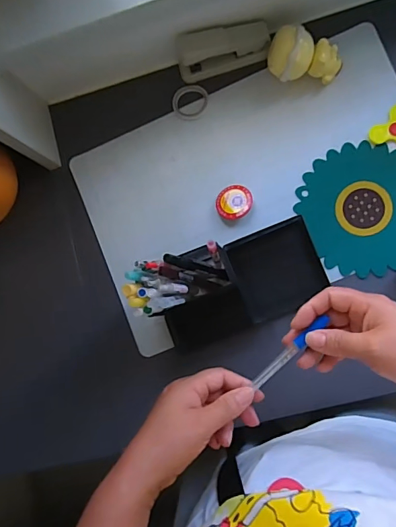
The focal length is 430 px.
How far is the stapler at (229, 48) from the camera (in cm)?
55.7
